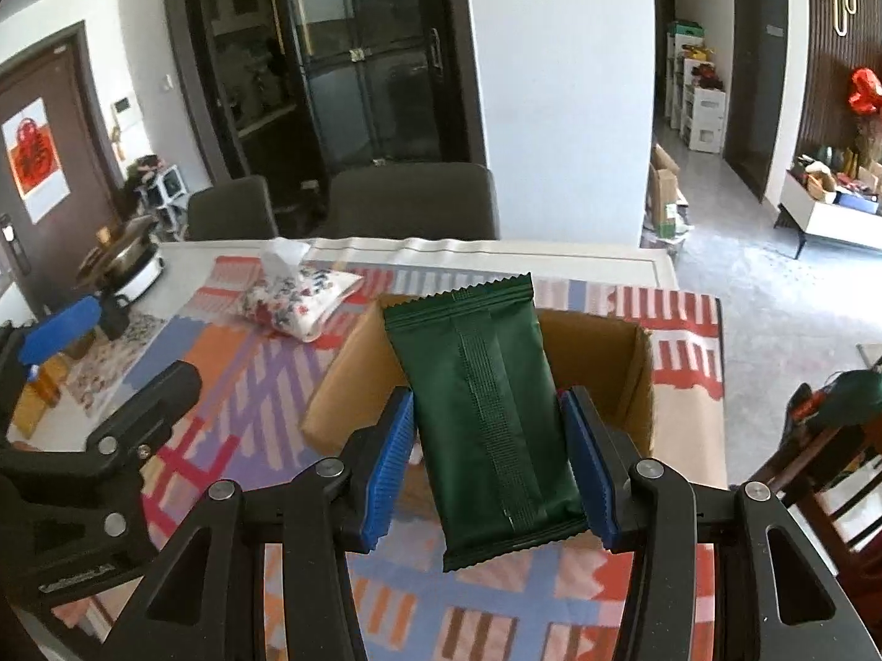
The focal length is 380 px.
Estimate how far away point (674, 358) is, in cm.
41.9
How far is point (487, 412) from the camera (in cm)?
11.3
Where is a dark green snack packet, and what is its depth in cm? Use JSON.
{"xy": [493, 411], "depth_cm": 11.3}
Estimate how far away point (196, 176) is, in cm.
160.6
